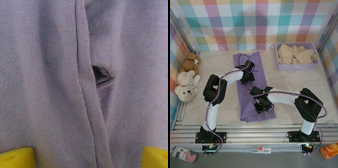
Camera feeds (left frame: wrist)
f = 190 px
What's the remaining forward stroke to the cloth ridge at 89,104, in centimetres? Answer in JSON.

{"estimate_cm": 1.2}

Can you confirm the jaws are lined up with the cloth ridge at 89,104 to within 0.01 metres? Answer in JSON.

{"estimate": false}

